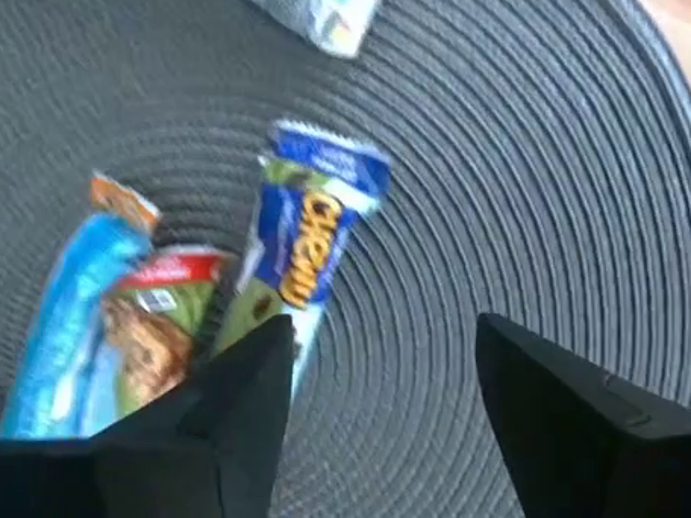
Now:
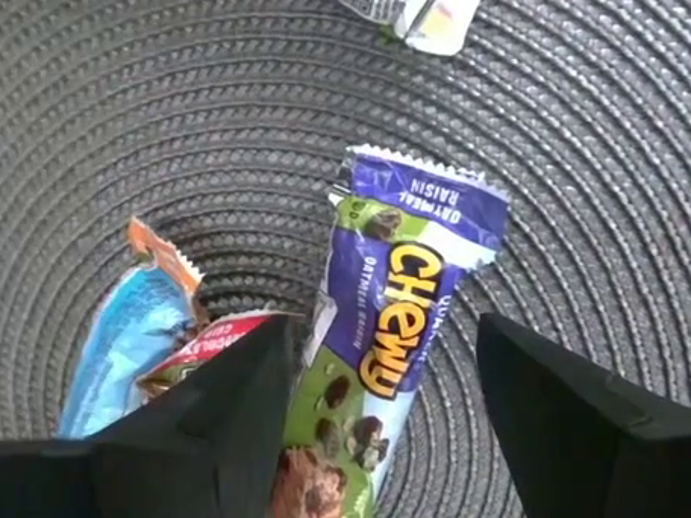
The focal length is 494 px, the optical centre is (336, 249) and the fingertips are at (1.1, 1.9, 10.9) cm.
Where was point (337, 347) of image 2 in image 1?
[263, 275]
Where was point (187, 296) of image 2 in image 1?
[144, 233]
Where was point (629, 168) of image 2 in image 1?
[479, 148]
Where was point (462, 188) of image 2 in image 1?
[358, 155]
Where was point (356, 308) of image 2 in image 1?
[277, 243]
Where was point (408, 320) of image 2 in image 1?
[316, 248]
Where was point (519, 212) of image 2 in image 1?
[401, 177]
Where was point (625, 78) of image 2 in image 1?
[475, 83]
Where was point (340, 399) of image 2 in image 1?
[264, 312]
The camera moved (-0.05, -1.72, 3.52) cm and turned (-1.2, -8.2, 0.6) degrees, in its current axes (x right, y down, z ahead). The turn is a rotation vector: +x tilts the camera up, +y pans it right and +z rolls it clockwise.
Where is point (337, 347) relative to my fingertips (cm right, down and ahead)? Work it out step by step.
Match in image 1: (263, 275)
Lens distortion: small
Without the rotation = (263, 275) rotated by (1.2, 8.2, -0.6) degrees = (334, 265)
Shift in y = 265 - 347 = -82 px
Pixels from centre = 265 - 249 = 16 px
Depth = (focal length * move down - pixels from centre * move ahead) / shift = (494 * (-1.72) - 16 * 3.52) / (-82) = (-849.68 - 56.32) / (-82) = -906 / (-82) = 11.0 cm
Right of the camera = (x - centre x) * depth / focal length = (337 - 336) * 11.0 / 494 = 0.0 cm
Down from the camera = (y - centre y) * depth / focal length = (347 - 249) * 11.0 / 494 = 2.2 cm
Offset = (right, down, depth) - fingertips = (0.0, 2.2, 11.0) - (1.1, 1.9, 10.9) = (-1.1, 0.3, 0.1) cm
Between the fingers? yes
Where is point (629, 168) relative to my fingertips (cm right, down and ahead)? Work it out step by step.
Match in image 1: (479, 148)
Lens distortion: small
Without the rotation = (479, 148) rotated by (1.2, 8.2, -0.6) degrees = (559, 129)
Shift in x = 559 - 629 = -70 px
Pixels from centre = 559 - 336 = 223 px
Depth = (focal length * move right - pixels from centre * move ahead) / shift = (494 * (-0.05) - 223 * 3.52) / (-70) = (-24.7 - 784.96) / (-70) = -809.66 / (-70) = 11.6 cm
Right of the camera = (x - centre x) * depth / focal length = (629 - 336) * 11.6 / 494 = 6.9 cm
Down from the camera = (y - centre y) * depth / focal length = (168 - 249) * 11.6 / 494 = -1.9 cm
Offset = (right, down, depth) - fingertips = (6.9, -1.9, 11.6) - (1.1, 1.9, 10.9) = (5.8, -3.8, 0.7) cm
Between the fingers? no
